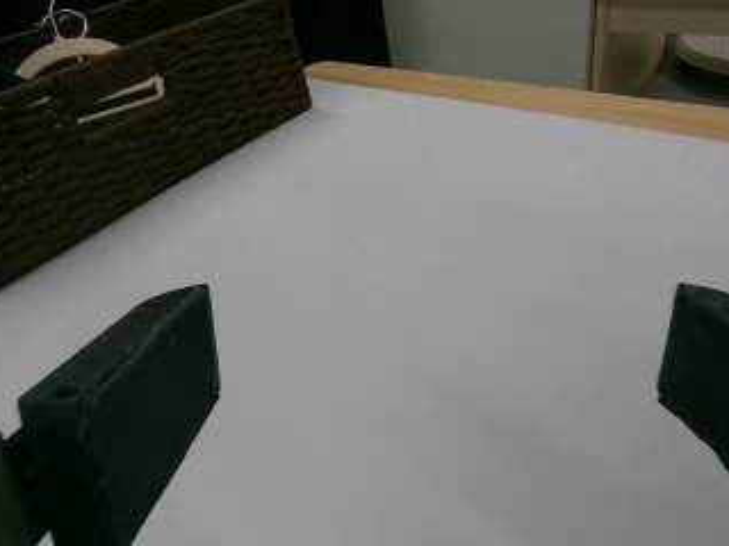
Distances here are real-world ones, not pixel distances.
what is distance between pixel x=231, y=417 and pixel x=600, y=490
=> Somewhere around 17.6 cm.
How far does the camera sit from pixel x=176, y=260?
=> The depth is 37.9 cm.
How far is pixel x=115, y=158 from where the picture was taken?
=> About 42.3 cm.
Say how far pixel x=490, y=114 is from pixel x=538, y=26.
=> Approximately 114.8 cm.
